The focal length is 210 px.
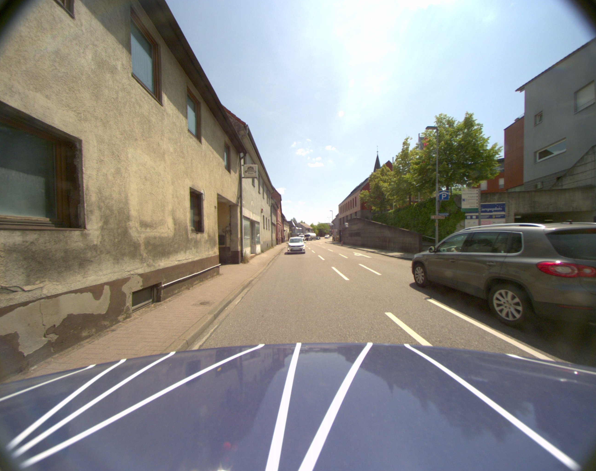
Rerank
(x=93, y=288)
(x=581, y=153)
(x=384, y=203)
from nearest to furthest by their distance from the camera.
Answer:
(x=93, y=288), (x=581, y=153), (x=384, y=203)

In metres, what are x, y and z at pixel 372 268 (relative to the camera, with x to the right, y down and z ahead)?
(3.62, 1.58, 10.16)

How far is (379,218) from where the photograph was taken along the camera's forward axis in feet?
96.0

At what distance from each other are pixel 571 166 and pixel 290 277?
900 inches

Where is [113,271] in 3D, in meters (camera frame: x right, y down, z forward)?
(-2.86, 0.56, 3.28)

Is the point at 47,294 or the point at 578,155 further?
the point at 578,155

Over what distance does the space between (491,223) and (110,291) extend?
19.4 metres

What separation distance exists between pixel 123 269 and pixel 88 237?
2.55 feet

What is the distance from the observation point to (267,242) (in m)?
22.2

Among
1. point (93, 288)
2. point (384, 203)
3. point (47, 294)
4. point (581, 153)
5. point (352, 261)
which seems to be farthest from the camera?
point (384, 203)

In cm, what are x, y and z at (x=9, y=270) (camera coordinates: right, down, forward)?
(-286, 35, 210)

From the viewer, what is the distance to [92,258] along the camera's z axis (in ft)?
9.71

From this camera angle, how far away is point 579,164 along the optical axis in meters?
13.6

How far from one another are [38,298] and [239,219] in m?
8.82

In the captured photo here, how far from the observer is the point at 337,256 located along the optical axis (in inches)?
617

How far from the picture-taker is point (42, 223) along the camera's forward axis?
8.98 ft

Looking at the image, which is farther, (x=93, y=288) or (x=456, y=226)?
(x=456, y=226)

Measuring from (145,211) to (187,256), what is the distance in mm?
1831

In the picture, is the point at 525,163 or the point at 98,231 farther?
the point at 525,163

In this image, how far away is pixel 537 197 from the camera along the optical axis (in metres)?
13.5

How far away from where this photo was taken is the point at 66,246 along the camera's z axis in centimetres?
264

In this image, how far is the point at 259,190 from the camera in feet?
59.4

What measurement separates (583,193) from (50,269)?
2314 cm
